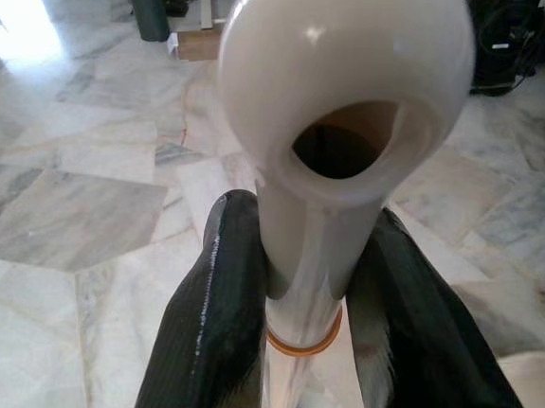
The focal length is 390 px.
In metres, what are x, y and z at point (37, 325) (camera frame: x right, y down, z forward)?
(-0.516, 0.267, 0.852)

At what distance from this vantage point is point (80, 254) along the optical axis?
0.953 meters

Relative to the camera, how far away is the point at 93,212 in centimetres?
103.0

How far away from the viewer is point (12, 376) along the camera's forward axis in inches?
31.17

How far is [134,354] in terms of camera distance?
81.0 centimetres

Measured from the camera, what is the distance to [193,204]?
1039 mm

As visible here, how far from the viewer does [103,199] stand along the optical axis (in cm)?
105.7

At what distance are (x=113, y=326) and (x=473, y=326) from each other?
90.7cm

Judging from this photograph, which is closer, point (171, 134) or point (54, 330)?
point (54, 330)

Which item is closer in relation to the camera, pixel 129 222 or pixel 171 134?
pixel 129 222

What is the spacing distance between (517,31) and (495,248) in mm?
681

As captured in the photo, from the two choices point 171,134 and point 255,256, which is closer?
point 255,256

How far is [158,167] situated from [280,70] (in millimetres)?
1119

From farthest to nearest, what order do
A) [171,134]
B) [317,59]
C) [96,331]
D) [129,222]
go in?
[171,134]
[129,222]
[96,331]
[317,59]

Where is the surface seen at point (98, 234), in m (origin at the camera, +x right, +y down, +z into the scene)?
(-0.445, 0.078, 0.988)

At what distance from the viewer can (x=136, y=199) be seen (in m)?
1.055

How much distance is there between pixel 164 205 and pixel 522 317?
90.3 centimetres

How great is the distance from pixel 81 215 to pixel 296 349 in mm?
1047

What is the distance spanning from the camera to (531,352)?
0.816m

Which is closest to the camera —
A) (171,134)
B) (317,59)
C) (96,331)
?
(317,59)

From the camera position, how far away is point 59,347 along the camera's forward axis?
0.822 metres

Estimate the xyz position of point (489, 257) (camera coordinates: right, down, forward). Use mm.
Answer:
(534, 131, 937)

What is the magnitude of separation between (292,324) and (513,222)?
1.095 m
